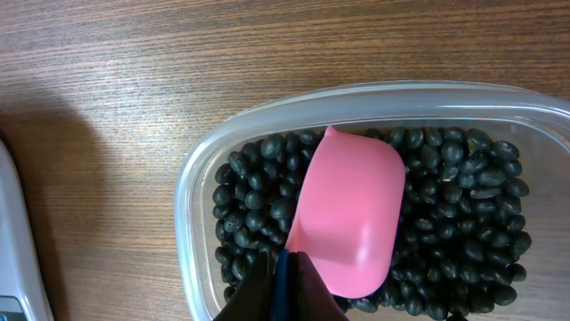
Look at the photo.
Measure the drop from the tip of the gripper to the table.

91 millimeters

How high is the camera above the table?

177 millimeters

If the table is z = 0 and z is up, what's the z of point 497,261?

42 millimeters

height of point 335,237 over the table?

63 millimeters

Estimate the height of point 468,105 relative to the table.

72 millimeters

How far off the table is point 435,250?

37 millimeters

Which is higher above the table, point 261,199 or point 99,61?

point 261,199

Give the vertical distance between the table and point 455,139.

38 millimeters

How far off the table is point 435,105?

71 millimeters

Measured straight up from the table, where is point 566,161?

0 millimeters

